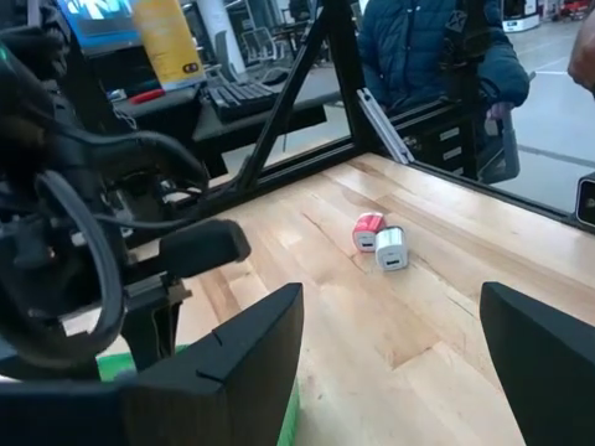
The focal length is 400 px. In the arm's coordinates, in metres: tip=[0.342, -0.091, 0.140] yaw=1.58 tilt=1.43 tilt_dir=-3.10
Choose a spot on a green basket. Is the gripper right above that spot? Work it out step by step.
Green basket: at (115, 364)
Going straight down, the gripper lands: below the image
Gap right in the image ≈ -0.202 m
Gap up in the image ≈ 0.105 m
Image right, in the arm's axes = (cos(yaw), sin(yaw)) = (cos(1.58), sin(1.58)) = (-0.009, 1.000)
Image up, in the arm's axes = (-sin(yaw), cos(yaw)) = (-1.000, -0.009)
Move = gap right · image right + gap up · image up = -0.202 · (-0.009, 1.000) + 0.105 · (-1.000, -0.009) = (-0.103, -0.203) m
Goal = tip + move = (0.342, -0.091) + (-0.103, -0.203) = (0.239, -0.294) m
Distance to move = √((-0.103)² + (-0.203)²) = 0.228 m
Lined up (within 0.02 m)? 0.228 ≥ 0.02, so no
